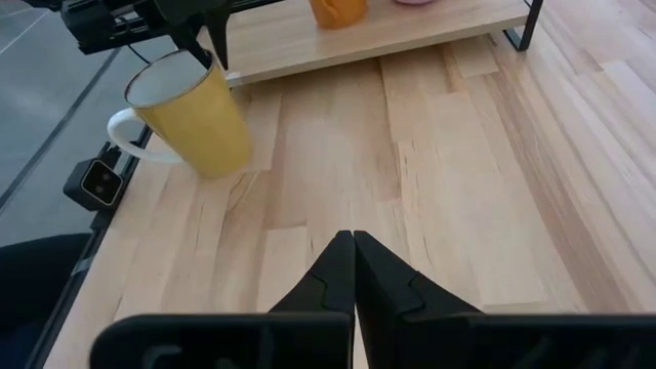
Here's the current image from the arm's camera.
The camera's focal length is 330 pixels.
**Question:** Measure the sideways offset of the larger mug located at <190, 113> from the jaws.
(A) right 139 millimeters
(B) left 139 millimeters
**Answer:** B

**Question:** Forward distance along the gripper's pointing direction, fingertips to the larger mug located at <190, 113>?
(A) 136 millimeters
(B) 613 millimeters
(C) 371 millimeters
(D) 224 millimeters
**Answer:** D

